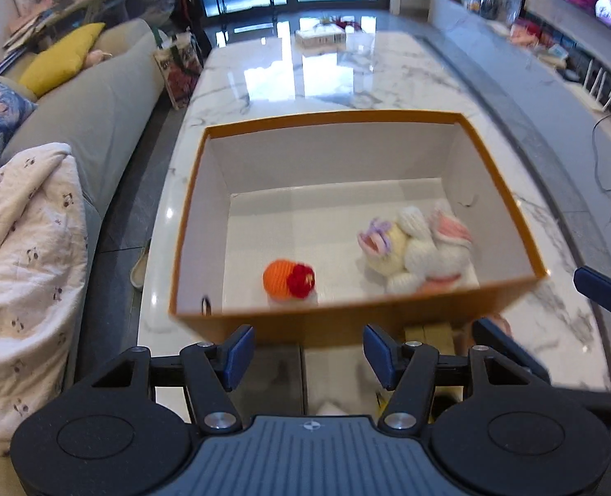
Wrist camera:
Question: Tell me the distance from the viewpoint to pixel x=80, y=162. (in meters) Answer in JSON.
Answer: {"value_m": 0.660}

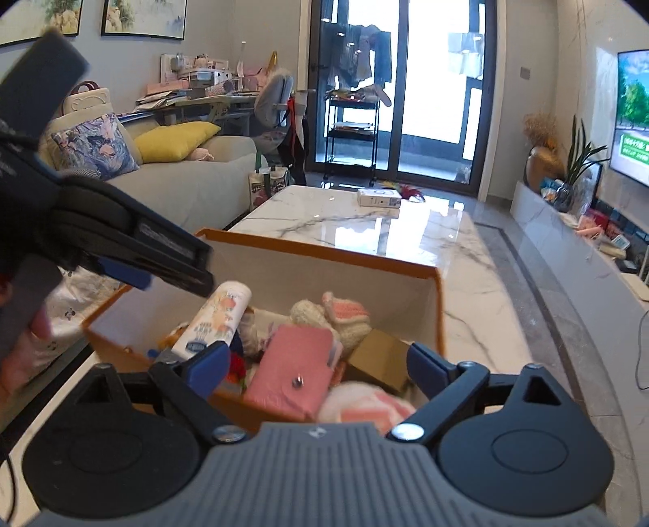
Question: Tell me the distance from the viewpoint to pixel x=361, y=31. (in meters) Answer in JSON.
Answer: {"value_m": 2.166}

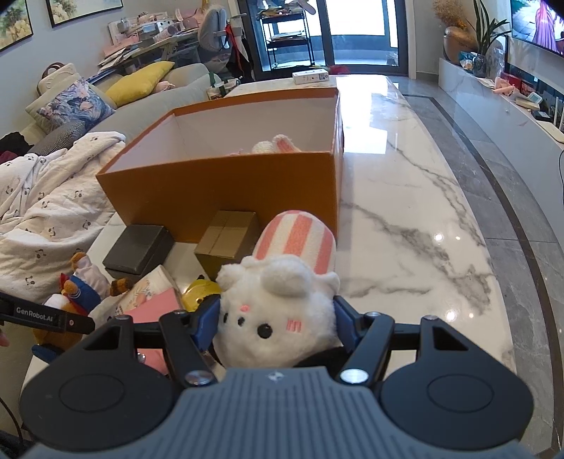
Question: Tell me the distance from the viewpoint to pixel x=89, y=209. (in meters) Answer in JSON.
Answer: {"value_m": 0.659}

